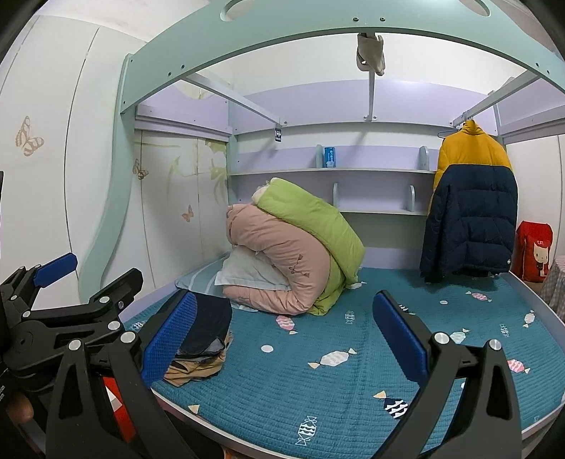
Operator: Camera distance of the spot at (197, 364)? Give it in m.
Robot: 0.493 meters.
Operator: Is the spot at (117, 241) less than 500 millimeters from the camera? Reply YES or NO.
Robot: NO.
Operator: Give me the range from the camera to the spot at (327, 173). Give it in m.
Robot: 1.269 meters.
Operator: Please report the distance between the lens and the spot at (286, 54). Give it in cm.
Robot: 120.3 centimeters.
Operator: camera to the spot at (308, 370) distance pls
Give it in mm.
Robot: 583 millimeters.
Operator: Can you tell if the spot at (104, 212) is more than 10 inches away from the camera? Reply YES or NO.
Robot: YES.
